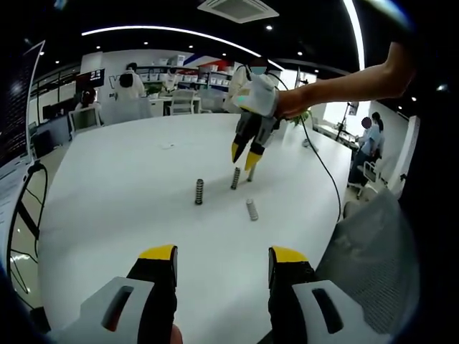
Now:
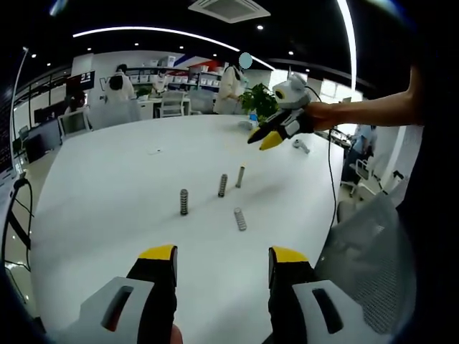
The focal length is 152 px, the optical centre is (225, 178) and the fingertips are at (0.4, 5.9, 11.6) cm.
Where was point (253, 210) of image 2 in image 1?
[264, 202]
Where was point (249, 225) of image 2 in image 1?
[261, 216]
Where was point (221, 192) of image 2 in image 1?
[234, 184]
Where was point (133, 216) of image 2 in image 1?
[147, 205]
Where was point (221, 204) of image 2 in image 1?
[233, 196]
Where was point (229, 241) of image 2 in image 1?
[237, 235]
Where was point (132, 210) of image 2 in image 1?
[146, 200]
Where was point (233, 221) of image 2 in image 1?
[245, 212]
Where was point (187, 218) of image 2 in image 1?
[201, 207]
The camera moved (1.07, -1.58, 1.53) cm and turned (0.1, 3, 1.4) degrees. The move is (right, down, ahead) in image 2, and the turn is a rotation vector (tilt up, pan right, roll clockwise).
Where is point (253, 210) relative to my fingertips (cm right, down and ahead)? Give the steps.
In image 1: (264, 202)
Lens distortion: small
Corrected for the turn = (264, 202) rotated by (-0.1, -3, -1.4) degrees = (256, 201)
Disparity in y = 201 - 210 = -9 px, too small to triangulate
Depth ≈ 33.8 cm
Right of the camera ≈ 6.4 cm
Down from the camera ≈ 7.3 cm
Offset = (right, down, depth) - fingertips = (6.4, 7.3, 33.8) - (0.4, 5.9, 11.6) = (6.0, 1.4, 22.2) cm
Between the fingers? no
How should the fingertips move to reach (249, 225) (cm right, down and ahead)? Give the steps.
In image 1: (261, 216)
Lens distortion: small
Corrected for the turn = (261, 216) rotated by (-0.1, -3, -1.4) degrees = (254, 215)
Disparity in y = 215 - 225 = -10 px
Pixels from centre = 215 - 178 = 37 px
Depth = (focal length · move down - pixels from centre · move ahead) / disparity = (152 · (-1.58) - 37 · 1.53) / (-10) = (-240.16 - 56.61) / (-10) = -296.77 / (-10) = 29.7 cm
Right of the camera ≈ 5.0 cm
Down from the camera ≈ 9.7 cm
Offset = (right, down, depth) - fingertips = (5.0, 9.7, 29.7) - (0.4, 5.9, 11.6) = (4.6, 3.8, 18.1) cm
Between the fingers? no
